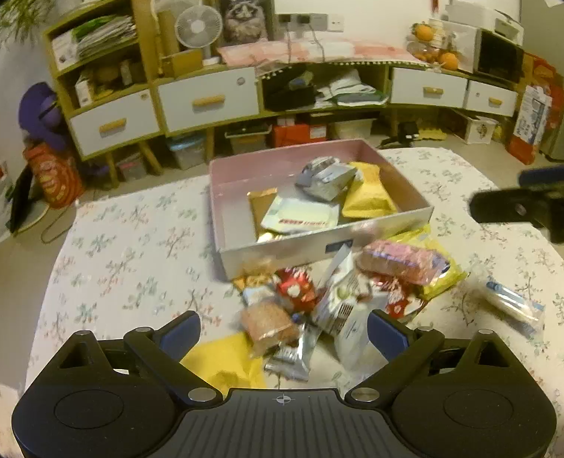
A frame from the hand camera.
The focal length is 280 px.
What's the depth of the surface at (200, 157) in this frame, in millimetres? approx. 1137 millimetres
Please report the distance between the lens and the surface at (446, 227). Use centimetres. approx. 33.9 centimetres
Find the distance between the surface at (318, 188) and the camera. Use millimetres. approx. 363 millimetres
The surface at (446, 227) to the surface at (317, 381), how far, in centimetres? approx. 27.2 centimetres
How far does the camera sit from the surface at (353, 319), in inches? approx. 8.1 inches
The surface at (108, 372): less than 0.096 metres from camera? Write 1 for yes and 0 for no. 1
